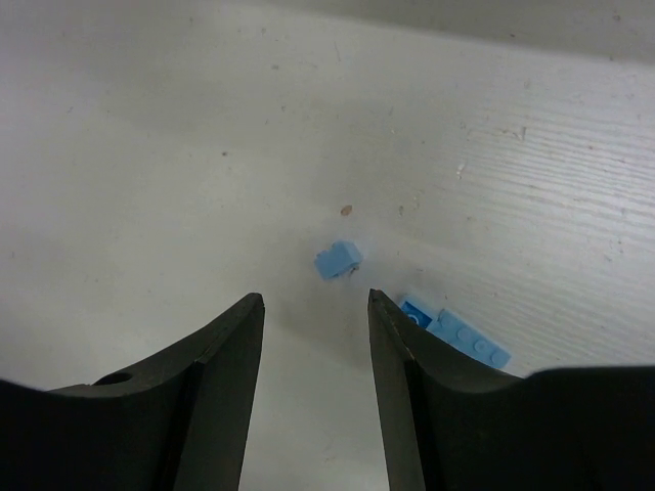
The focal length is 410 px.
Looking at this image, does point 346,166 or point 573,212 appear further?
point 346,166

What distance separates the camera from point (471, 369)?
0.08 metres

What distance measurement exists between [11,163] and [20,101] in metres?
0.04

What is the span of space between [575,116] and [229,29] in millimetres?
164

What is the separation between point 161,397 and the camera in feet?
0.20

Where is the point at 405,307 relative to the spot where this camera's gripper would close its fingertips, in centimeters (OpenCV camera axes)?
(3.7, 0.5, 2.0)

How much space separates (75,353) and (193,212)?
117 mm

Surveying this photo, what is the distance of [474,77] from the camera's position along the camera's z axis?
166mm

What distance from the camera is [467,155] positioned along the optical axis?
16.7 cm

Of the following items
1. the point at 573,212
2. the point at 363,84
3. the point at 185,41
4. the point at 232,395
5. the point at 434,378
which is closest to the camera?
the point at 434,378

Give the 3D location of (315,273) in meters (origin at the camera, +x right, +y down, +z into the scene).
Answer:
(-0.006, 0.012, 0.189)

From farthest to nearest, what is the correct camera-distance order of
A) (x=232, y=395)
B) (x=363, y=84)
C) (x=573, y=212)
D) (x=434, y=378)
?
(x=363, y=84), (x=573, y=212), (x=232, y=395), (x=434, y=378)

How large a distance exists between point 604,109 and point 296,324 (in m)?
0.15

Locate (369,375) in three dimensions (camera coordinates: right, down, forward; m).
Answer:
(0.018, 0.057, 0.181)

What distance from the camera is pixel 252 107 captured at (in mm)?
198

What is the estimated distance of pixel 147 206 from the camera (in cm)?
21.9

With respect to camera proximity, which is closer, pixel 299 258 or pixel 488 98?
pixel 488 98

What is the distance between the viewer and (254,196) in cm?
19.9

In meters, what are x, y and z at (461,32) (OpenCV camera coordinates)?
(0.055, -0.090, 0.167)

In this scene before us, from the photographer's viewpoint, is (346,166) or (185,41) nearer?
(346,166)

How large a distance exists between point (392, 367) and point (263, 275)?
0.11 meters

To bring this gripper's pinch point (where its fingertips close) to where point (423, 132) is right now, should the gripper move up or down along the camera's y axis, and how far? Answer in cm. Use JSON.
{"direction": "up", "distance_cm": 6.9}

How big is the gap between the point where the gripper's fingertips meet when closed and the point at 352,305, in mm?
38

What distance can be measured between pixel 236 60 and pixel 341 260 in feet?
0.38

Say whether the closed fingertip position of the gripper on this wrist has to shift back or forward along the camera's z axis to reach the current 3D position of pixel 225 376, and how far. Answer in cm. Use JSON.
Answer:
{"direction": "back", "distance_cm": 5.0}

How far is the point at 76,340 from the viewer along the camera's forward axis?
23.7 centimetres

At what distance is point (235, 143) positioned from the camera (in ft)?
0.66
